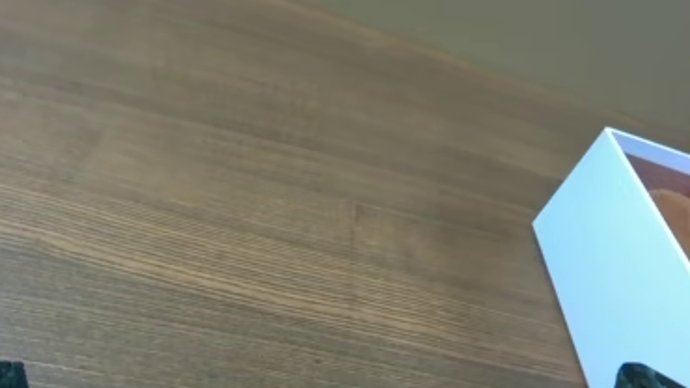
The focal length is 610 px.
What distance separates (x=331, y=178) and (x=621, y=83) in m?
0.423

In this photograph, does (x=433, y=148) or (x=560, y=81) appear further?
(x=560, y=81)

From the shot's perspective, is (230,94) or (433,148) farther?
(433,148)

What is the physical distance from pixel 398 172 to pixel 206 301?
0.620 feet

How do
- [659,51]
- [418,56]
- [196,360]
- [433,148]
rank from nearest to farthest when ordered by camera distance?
[196,360], [433,148], [418,56], [659,51]

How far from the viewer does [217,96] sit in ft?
1.407

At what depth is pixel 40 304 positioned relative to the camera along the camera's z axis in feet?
0.864

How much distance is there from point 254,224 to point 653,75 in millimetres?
522

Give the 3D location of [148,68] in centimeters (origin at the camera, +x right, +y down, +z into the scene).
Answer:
(-14.1, -9.0, 42.7)

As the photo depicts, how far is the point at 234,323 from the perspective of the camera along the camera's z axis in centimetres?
29.2

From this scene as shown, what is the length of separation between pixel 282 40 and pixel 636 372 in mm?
474

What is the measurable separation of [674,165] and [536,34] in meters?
0.267

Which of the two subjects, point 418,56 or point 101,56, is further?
point 418,56

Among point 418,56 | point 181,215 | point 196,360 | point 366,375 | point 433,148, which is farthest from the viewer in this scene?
point 418,56

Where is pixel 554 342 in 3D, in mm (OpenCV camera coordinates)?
(123, 87, 363)

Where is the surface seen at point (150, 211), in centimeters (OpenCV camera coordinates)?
(-10.6, 1.0, 32.6)

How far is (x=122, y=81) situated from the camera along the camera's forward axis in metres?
0.403

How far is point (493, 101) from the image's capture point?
1.911 feet

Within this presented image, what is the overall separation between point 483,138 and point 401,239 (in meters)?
0.178

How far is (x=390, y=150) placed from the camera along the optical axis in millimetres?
455

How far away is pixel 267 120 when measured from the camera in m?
0.429

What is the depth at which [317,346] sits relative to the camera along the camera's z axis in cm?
30.1

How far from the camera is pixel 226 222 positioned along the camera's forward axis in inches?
13.43
